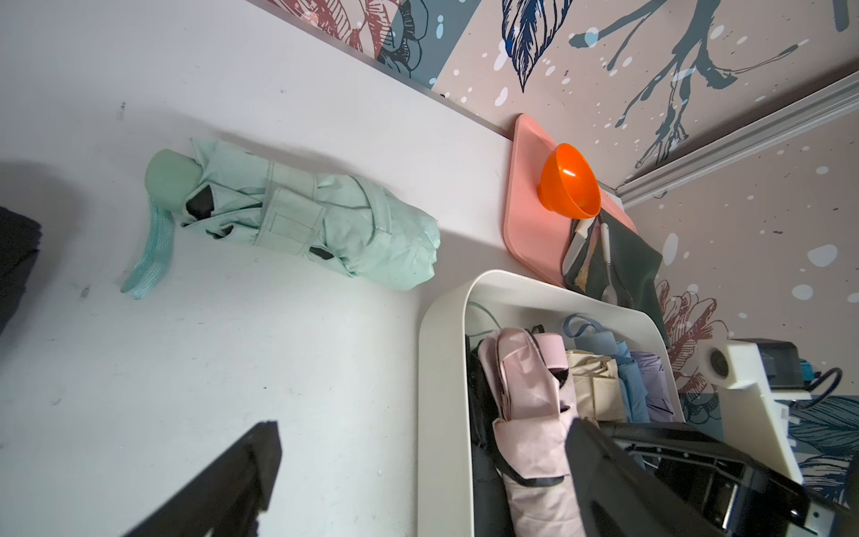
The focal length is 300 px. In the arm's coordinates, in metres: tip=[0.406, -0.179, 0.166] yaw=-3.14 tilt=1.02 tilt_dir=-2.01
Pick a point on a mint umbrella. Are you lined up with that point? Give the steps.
Mint umbrella: pixel (298, 218)
Going straight down, the gripper lands at: (298, 415)
Gap right in the picture ≈ -0.033 m
Gap up in the picture ≈ 0.108 m
Picture right, in the arm's axes = (cos(yaw), sin(yaw)) = (cos(-3.14), sin(-3.14)) = (-1.000, -0.002)
Picture up, in the arm's axes = (-sin(yaw), cos(yaw)) = (0.002, -1.000)
Move = gap right * picture right + gap up * picture up = -0.033 * (-1.000, -0.002) + 0.108 * (0.002, -1.000) = (0.033, -0.108) m
New position = tip + move = (0.406, -0.179) + (0.033, -0.108) = (0.439, -0.287) m
Length of the move = sqrt(0.033^2 + (-0.108)^2) = 0.113 m
Lined up (within 0.02 m)? 0.113 >= 0.02, so no
